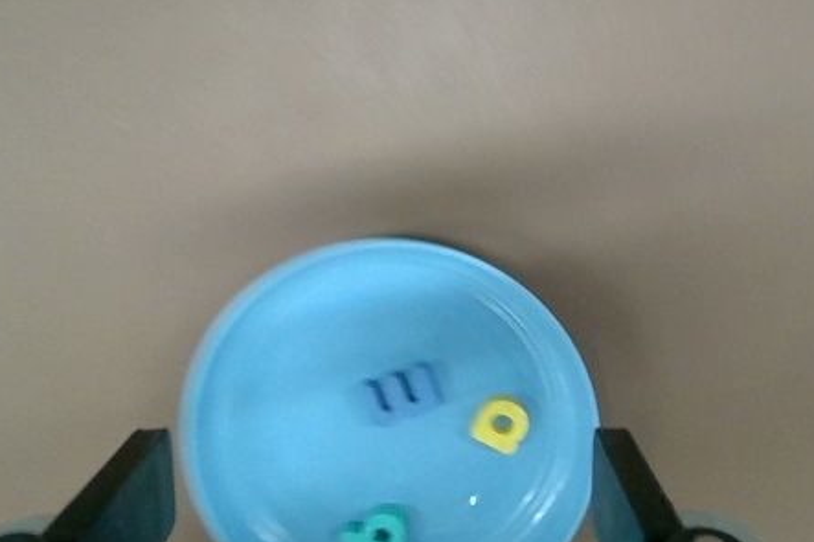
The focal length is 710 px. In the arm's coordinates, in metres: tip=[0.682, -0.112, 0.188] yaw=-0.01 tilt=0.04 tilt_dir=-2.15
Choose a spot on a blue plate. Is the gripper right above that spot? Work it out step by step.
Blue plate: pixel (269, 351)
Going straight down, the gripper lands at: (417, 261)
Error right in the image ≈ -0.074 m
Error up in the image ≈ -0.046 m
Image right, in the arm's axes = (cos(yaw), sin(yaw)) = (cos(-0.01), sin(-0.01)) = (1.000, -0.010)
Image up, in the arm's axes = (-sin(yaw), cos(yaw)) = (0.010, 1.000)
Move = error right * image right + error up * image up = -0.074 * (1.000, -0.010) + (-0.046) * (0.010, 1.000) = (-0.074, -0.045) m
Target = tip + move = (0.682, -0.112) + (-0.074, -0.045) = (0.608, -0.157) m
Distance to move = sqrt((-0.074)^2 + (-0.045)^2) = 0.087 m
Lined up (within 0.02 m)? 0.087 >= 0.02, so no
